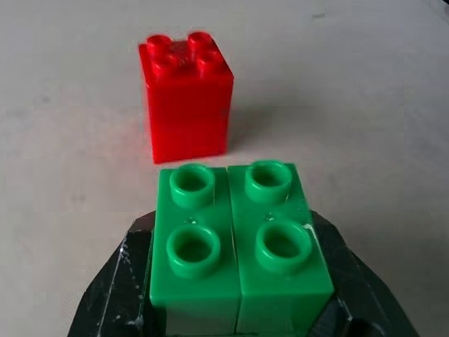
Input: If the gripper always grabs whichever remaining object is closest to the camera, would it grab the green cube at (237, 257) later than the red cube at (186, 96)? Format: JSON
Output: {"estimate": "no"}
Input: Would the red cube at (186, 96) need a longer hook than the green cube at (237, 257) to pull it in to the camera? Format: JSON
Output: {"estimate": "yes"}
